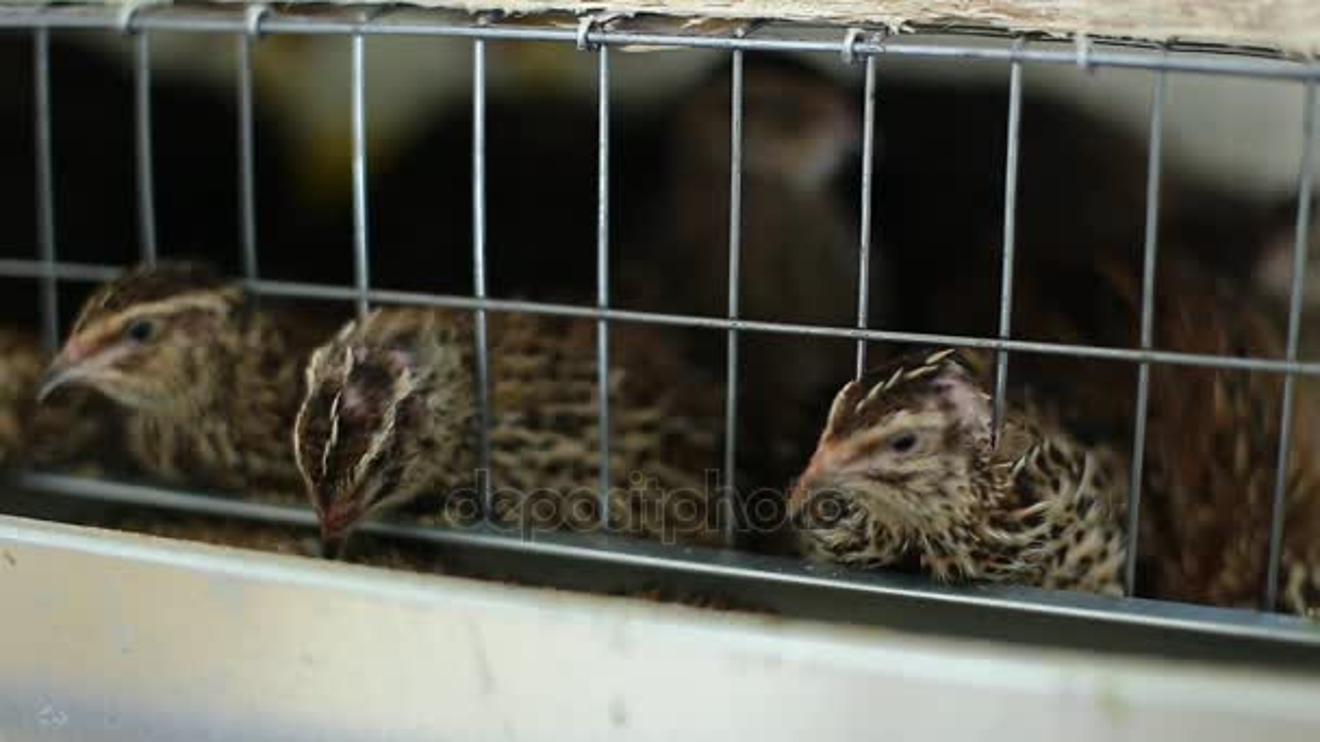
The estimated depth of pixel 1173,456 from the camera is 69.9cm.
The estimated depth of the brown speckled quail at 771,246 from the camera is 87.5cm.
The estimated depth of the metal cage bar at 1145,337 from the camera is 61.3cm.
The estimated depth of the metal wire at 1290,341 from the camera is 60.2cm.
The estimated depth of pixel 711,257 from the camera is 88.1cm.
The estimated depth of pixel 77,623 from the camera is 57.9cm.
